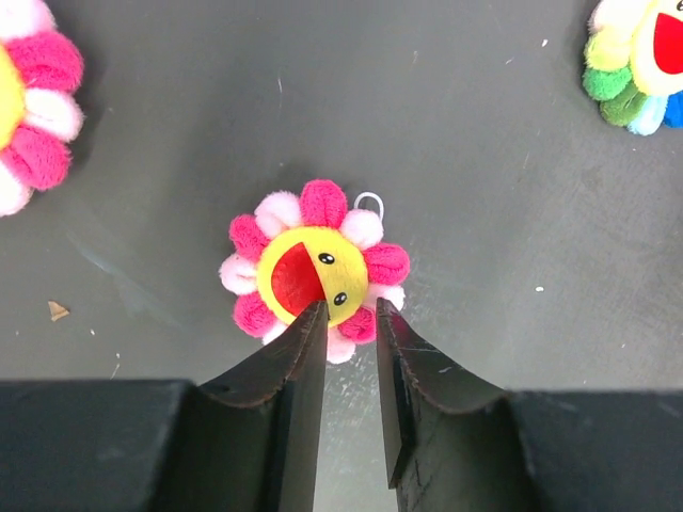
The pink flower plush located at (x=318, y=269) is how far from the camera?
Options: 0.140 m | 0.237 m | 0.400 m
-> 0.140 m
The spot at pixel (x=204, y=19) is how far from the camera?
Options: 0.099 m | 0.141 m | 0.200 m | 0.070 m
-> 0.141 m
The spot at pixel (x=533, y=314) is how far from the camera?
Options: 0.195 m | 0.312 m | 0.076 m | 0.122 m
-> 0.195 m
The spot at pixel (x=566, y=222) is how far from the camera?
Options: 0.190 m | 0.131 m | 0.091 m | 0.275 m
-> 0.190 m
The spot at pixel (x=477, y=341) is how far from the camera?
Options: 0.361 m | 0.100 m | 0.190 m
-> 0.190 m
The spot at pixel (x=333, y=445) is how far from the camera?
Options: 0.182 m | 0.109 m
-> 0.182 m
